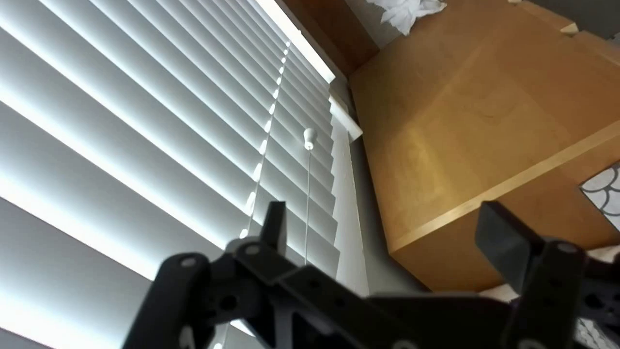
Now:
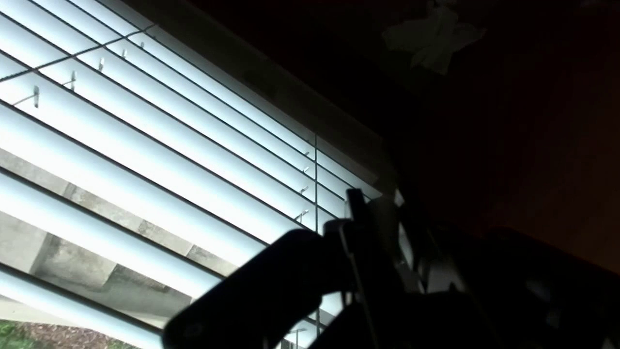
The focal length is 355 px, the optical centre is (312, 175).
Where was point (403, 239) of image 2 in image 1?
on the gripper
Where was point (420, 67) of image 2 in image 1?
[390, 23]
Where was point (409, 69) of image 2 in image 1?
[381, 23]
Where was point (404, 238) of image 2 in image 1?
on the gripper
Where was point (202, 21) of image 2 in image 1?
out of view
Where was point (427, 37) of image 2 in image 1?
out of view
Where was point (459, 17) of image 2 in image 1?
out of view
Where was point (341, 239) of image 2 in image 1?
on the gripper
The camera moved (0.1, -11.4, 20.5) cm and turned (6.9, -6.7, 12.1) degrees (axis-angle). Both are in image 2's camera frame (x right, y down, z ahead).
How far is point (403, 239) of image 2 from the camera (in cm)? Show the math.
Same point in image 1: it moves with the camera, so can't triangulate
Depth ≈ 15.3 cm
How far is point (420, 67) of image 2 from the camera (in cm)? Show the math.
Same point in image 1: (390, 23)
Lens distortion: small
With the camera's turn undone = (390, 23) rotated by (-6.9, 6.7, -12.1) degrees = (401, 51)
Parallax in x = 401 - 420 = -19 px
Pixels from centre = 401 - 312 = 89 px
Depth = (focal length · move right - pixels from centre · move ahead) / parallax = (355 · 0.1 - 89 · 20.5) / (-19) = (35.5 - 1824.5) / (-19) = -1789 / (-19) = 94.2 cm
